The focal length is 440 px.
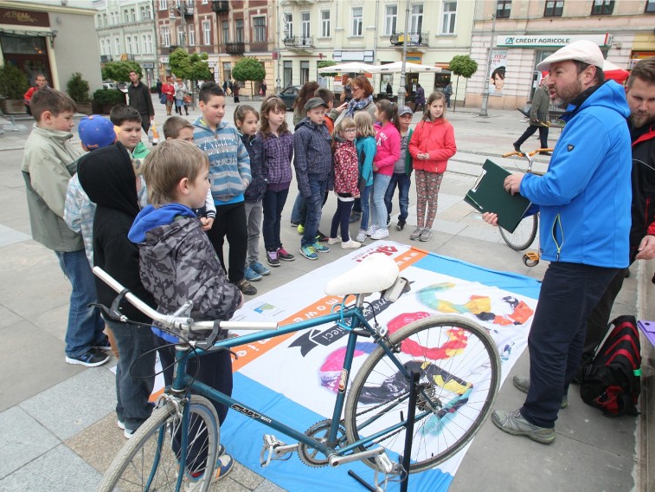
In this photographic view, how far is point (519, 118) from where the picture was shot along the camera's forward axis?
24.9 m

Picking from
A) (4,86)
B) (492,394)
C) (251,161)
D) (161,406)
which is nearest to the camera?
(161,406)

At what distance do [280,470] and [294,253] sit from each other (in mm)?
3106

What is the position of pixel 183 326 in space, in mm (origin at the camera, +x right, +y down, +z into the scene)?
(-470, 261, 1464)

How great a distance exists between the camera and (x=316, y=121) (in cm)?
463

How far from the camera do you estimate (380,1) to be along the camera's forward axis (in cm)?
3325

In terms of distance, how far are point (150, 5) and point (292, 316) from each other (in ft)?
197

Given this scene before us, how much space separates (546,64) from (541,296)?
3.94ft

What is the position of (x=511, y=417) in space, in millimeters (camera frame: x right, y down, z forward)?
(1092, 1017, 2586)

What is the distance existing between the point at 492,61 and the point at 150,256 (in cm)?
3337

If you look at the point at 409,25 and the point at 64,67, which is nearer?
the point at 64,67

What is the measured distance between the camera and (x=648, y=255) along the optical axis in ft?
8.64

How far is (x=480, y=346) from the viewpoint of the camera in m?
2.51

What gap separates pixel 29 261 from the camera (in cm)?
487

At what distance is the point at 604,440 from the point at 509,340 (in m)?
1.05

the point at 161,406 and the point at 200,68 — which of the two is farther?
the point at 200,68

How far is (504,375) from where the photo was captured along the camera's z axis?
10.2 ft

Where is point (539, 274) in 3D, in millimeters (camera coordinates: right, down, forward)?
(2332, 310, 4793)

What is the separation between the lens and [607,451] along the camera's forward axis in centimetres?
243

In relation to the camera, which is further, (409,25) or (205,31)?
(205,31)

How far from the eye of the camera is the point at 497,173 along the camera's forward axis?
248 centimetres

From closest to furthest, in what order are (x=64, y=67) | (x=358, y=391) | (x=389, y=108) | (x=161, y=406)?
(x=161, y=406) < (x=358, y=391) < (x=389, y=108) < (x=64, y=67)

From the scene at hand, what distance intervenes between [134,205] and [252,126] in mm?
2219
